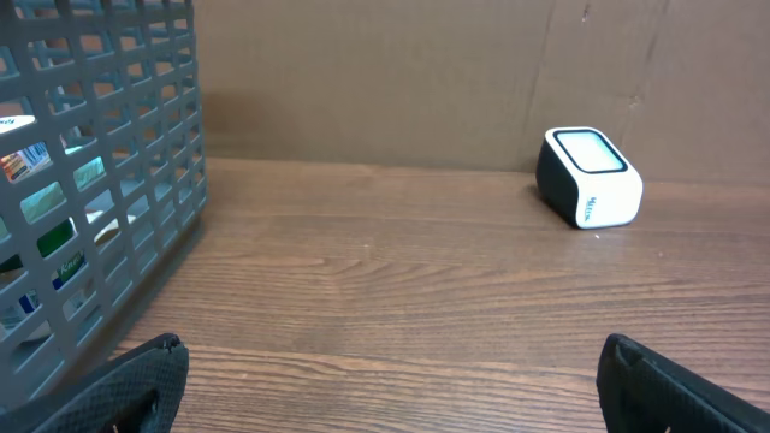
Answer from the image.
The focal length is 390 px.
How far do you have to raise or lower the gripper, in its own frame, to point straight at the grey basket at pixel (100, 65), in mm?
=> 52 mm up.
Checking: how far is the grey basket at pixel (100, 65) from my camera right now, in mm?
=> About 234 mm.
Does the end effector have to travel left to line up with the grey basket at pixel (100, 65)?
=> Yep
